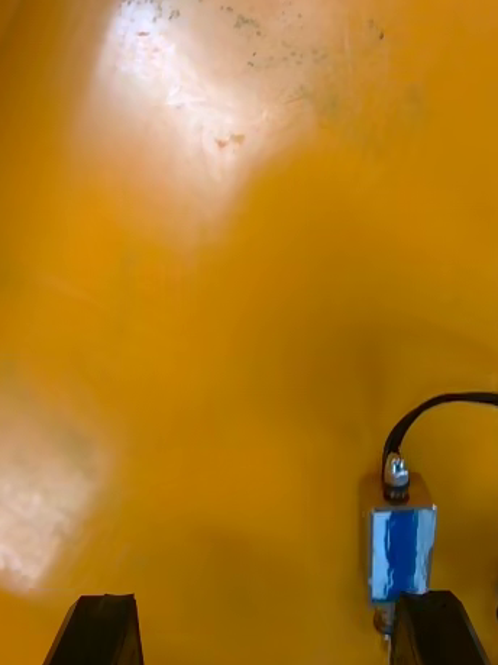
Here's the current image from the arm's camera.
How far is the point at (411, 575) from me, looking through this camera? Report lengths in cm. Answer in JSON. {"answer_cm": 13.2}
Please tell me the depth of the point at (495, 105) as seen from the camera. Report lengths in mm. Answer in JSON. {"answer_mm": 122}
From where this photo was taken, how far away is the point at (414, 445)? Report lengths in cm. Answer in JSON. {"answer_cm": 14.1}
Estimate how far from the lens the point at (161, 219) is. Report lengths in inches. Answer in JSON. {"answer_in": 5.1}
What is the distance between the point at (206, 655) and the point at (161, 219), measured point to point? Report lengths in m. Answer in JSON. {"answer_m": 0.120}
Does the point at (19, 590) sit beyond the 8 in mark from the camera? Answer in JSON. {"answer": false}
